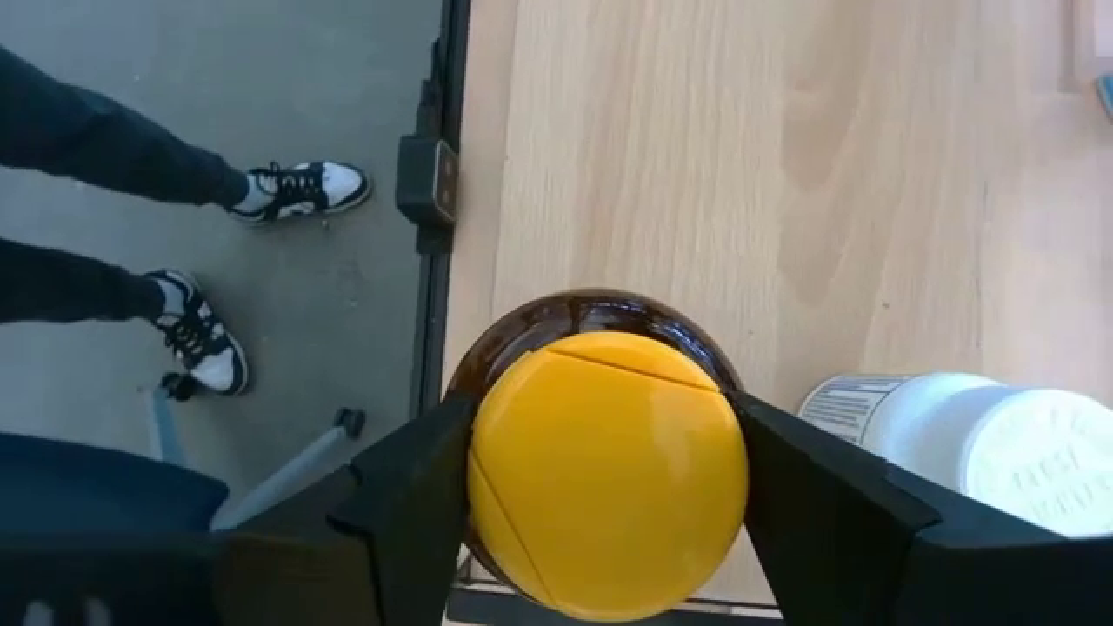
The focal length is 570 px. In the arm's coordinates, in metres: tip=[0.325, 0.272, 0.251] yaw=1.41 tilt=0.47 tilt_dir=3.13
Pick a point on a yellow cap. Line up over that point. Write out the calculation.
Yellow cap: at (609, 484)
Going straight down, the gripper lands at: (607, 412)
Error right in the picture ~ 0.001 m
Error up in the picture ~ -0.010 m
Picture right, in the arm's axes = (cos(yaw), sin(yaw)) = (cos(1.41), sin(1.41)) = (0.160, 0.987)
Picture up, in the arm's axes = (-sin(yaw), cos(yaw)) = (-0.987, 0.160)
Move = error right * picture right + error up * picture up = 0.001 * (0.160, 0.987) + (-0.010) * (-0.987, 0.160) = (0.010, -0.001) m
Target = tip + move = (0.325, 0.272) + (0.010, -0.001) = (0.335, 0.271) m
Distance to move = sqrt(0.010**2 + (-0.001)**2) = 0.010 m
Lined up already (within 0.02 m)? 0.010 < 0.02, so yes
